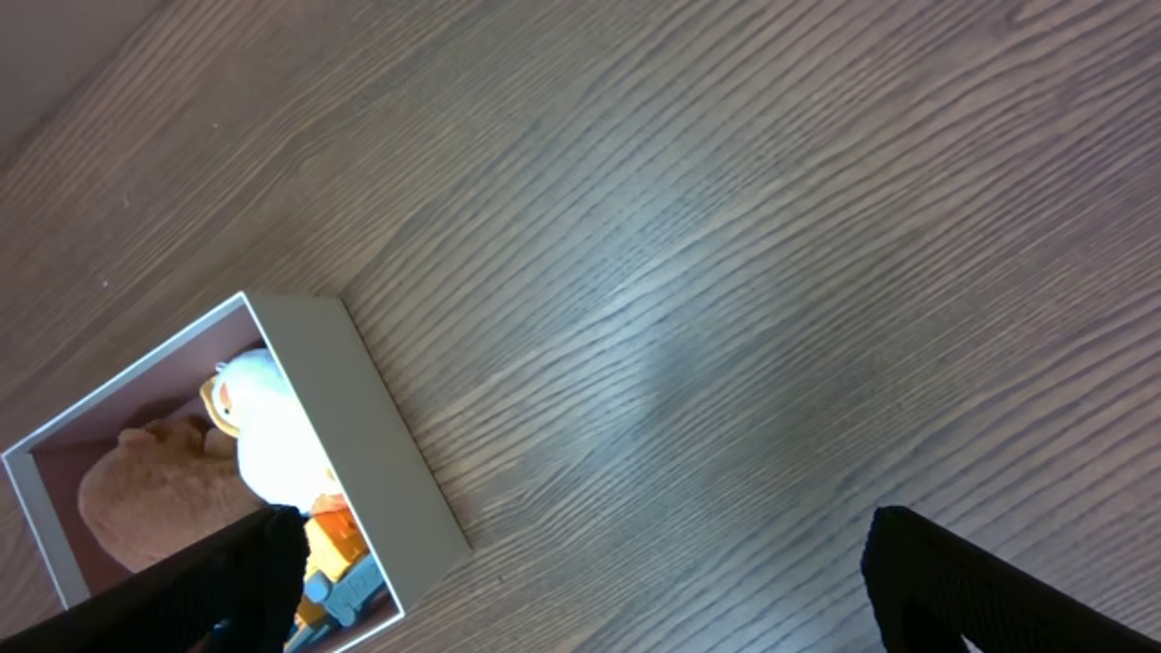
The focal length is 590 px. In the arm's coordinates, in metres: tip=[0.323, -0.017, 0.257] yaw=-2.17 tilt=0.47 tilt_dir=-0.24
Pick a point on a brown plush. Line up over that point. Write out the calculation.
Brown plush: at (164, 496)
Where the gripper would land: (655, 386)
Offset right in the image ≈ -0.279 m
Offset up in the image ≈ -0.063 m
Image right, in the arm's axes = (cos(yaw), sin(yaw)) = (cos(-2.17), sin(-2.17)) = (-0.564, -0.826)
Image up, in the arm's axes = (-sin(yaw), cos(yaw)) = (0.826, -0.564)
Move = offset right × image right + offset up × image up = -0.279 × (-0.564, -0.826) + (-0.063) × (0.826, -0.564) = (0.105, 0.266) m
Target = tip + move = (0.323, -0.017) + (0.105, 0.266) = (0.428, 0.249) m
Distance to move = √(0.105² + 0.266²) = 0.286 m
Lined up already (within 0.02 m)? 0.286 ≥ 0.02, so no
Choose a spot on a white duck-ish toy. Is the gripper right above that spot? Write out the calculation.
White duck-ish toy: at (251, 405)
Where the gripper would land: (655, 386)
Offset right in the image ≈ -0.229 m
Offset up in the image ≈ -0.010 m
Image right, in the arm's axes = (cos(yaw), sin(yaw)) = (cos(-2.17), sin(-2.17)) = (-0.564, -0.826)
Image up, in the arm's axes = (-sin(yaw), cos(yaw)) = (0.826, -0.564)
Move = offset right × image right + offset up × image up = -0.229 × (-0.564, -0.826) + (-0.010) × (0.826, -0.564) = (0.121, 0.195) m
Target = tip + move = (0.323, -0.017) + (0.121, 0.195) = (0.444, 0.178) m
Distance to move = √(0.121² + 0.195²) = 0.229 m
Lined up (within 0.02 m)? 0.229 ≥ 0.02, so no
